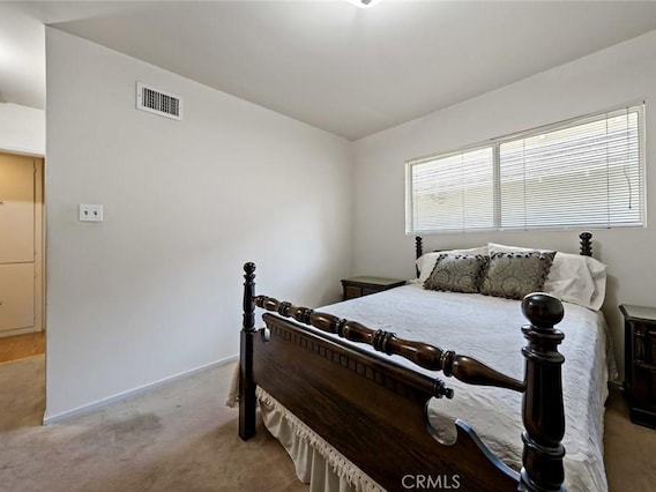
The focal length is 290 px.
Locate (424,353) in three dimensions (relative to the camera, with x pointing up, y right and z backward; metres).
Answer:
(-0.28, 0.25, -0.75)

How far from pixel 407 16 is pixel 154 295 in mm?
2564

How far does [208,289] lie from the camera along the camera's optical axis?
2.53 metres

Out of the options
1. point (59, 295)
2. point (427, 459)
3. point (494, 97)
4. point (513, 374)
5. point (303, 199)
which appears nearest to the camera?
point (427, 459)

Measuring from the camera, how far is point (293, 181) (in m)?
3.18

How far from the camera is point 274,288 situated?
3.00 m

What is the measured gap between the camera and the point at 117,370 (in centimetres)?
205

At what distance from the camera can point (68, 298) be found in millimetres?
1873

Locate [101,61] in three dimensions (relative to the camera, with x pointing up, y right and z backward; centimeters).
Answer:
(127, -156, -201)

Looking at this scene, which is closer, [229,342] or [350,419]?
[350,419]

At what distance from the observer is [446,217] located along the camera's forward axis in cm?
305

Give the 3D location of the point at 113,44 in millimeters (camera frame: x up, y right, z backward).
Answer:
(1382, -1469, -2003)

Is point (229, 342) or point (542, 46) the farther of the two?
point (229, 342)

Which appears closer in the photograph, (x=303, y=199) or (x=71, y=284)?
(x=71, y=284)

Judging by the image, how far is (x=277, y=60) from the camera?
217 centimetres

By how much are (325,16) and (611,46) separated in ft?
6.67

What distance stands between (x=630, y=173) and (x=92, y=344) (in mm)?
3893

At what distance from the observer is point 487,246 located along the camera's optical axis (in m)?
2.55

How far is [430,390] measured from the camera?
77cm

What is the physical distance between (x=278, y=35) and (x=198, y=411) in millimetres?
2518

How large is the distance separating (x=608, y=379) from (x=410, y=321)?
155cm

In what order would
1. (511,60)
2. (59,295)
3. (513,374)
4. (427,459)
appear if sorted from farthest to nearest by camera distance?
(511,60)
(59,295)
(513,374)
(427,459)

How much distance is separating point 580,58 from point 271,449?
11.0 feet
